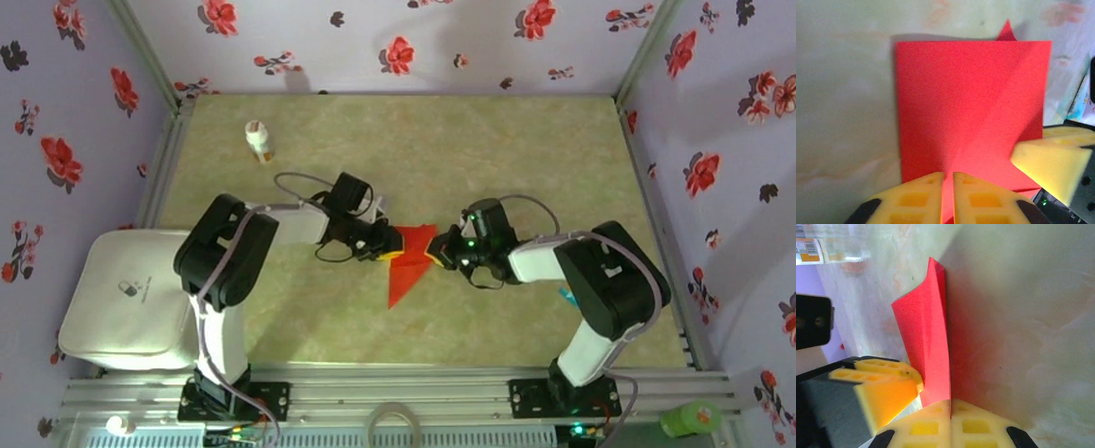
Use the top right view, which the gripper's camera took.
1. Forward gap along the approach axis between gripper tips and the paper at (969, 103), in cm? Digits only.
1.0
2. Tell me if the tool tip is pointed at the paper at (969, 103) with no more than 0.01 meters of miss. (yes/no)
No.
